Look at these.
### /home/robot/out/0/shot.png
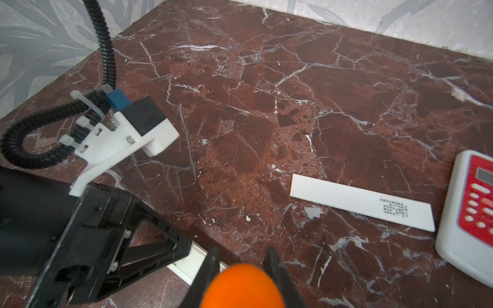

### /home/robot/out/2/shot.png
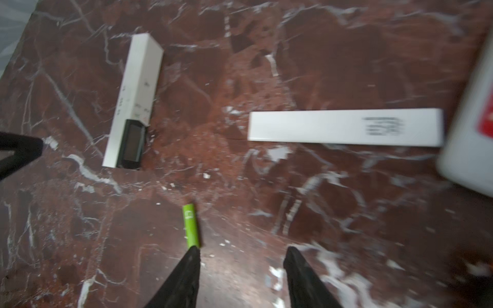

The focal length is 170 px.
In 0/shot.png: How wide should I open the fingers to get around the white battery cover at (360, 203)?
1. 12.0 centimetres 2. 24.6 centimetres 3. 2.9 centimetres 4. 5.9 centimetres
3
